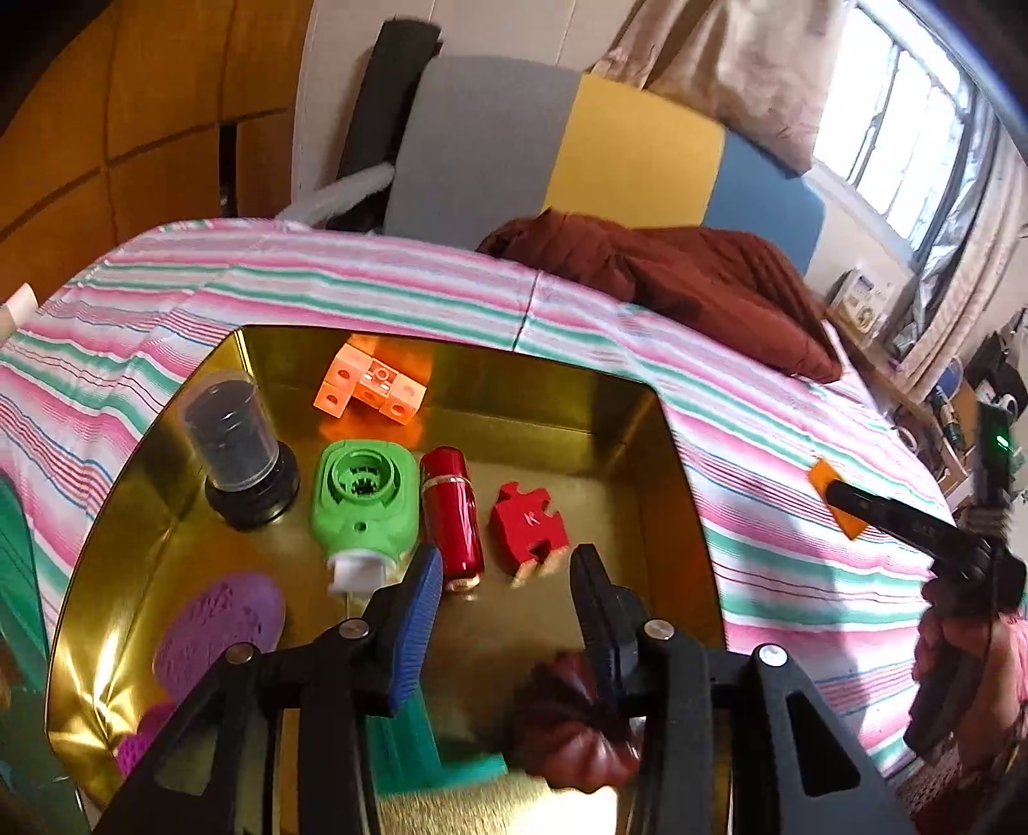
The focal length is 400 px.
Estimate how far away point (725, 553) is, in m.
0.227
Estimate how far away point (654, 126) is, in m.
0.655
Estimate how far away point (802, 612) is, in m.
0.210
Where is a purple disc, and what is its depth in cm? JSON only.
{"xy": [221, 627], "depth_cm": 11.4}
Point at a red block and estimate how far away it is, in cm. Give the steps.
Pixel: (527, 524)
Opposite edges: (511, 482), (542, 572)
Size in pixels = sqrt((542 - 511)**2 + (572 - 482)**2) = 95 px
Actual size ~ 5.0 cm
Depth = focal length * actual size / size in pixels = 400 * 5.0 / 95 = 21.1 cm
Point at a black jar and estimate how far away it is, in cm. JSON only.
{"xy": [240, 460], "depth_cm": 15.7}
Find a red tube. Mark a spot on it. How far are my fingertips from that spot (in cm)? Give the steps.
Where the fingertips would meet: pixel (504, 551), depth ~ 13.1 cm
Red tube: pixel (453, 514), depth ~ 18.7 cm
Ahead = object depth - fingertip depth = 18.7 - 13.1 = 5.6 cm
Right of the fingertips ~ -2.5 cm
Down from the fingertips ~ -0.3 cm
Distance = sqrt(ahead**2 + right**2 + down**2) = sqrt(5.6**2 + (-2.5)**2 + (-0.3)**2) = 6.1 cm
